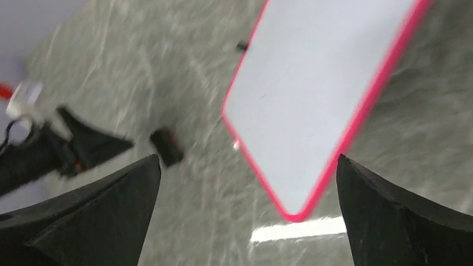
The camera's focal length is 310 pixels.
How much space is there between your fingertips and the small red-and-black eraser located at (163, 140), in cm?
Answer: approximately 44.0 cm
